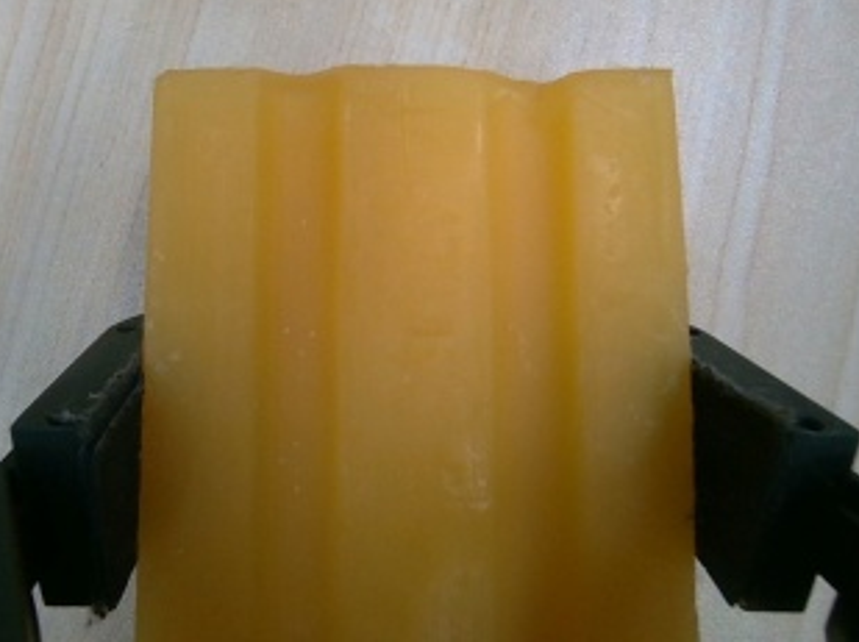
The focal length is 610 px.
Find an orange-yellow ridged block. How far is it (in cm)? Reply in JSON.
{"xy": [421, 423], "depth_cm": 7.1}
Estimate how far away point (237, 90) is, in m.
0.074
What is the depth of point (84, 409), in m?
0.067
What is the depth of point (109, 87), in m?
0.114
